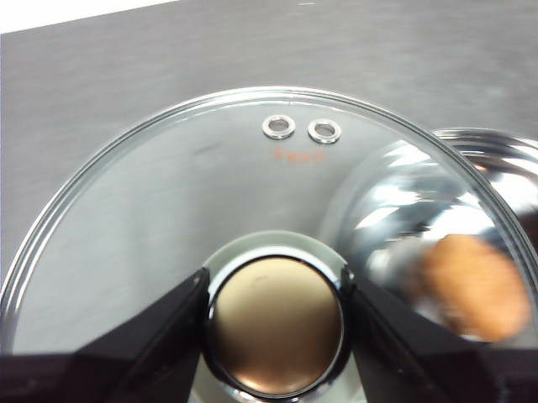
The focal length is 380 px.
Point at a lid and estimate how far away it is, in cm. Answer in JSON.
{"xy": [114, 262], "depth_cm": 40.1}
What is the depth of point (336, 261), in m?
0.117
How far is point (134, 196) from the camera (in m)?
0.365
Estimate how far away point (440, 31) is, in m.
0.550
